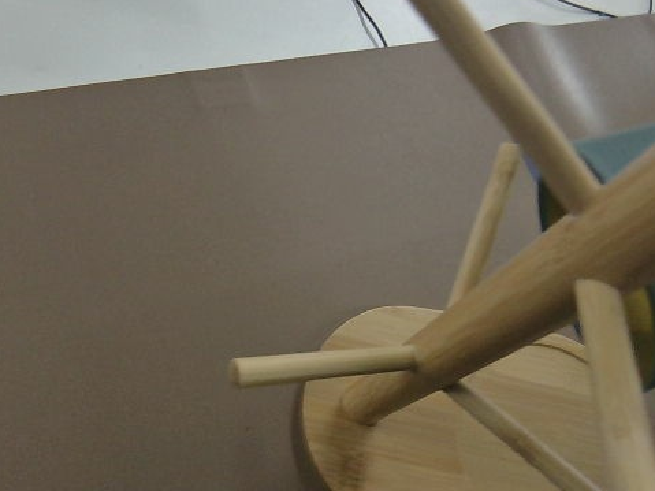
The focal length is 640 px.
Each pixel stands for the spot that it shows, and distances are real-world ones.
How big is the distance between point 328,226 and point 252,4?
1.023 feet

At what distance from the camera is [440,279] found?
1.377 ft

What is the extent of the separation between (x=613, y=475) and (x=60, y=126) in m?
0.37

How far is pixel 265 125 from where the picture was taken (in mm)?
438

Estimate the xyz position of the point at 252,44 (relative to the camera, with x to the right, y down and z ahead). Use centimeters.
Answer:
(-7.1, -19.1, 59.9)

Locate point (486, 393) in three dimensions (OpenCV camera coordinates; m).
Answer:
(0.096, 0.089, 0.388)

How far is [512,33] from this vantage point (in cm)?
52.6

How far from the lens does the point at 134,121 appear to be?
416 mm

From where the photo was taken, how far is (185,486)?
0.33m

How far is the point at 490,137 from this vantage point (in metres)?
0.48

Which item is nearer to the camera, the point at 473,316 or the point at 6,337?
the point at 473,316

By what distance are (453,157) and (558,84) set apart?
0.429 ft

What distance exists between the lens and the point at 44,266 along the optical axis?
0.36m

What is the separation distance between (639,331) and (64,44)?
1.752 ft

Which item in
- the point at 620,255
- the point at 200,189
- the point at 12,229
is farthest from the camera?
the point at 200,189

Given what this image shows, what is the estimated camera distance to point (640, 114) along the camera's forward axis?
527 mm

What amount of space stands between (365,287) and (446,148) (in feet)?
0.43

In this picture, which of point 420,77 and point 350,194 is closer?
point 350,194

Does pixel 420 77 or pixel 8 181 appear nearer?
pixel 8 181

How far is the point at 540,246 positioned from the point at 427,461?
22.3 centimetres

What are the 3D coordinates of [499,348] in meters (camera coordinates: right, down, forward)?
(0.055, 0.033, 0.206)

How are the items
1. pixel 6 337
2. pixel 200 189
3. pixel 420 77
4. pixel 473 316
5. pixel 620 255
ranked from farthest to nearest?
pixel 420 77 → pixel 200 189 → pixel 6 337 → pixel 473 316 → pixel 620 255

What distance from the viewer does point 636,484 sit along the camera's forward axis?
0.14 meters
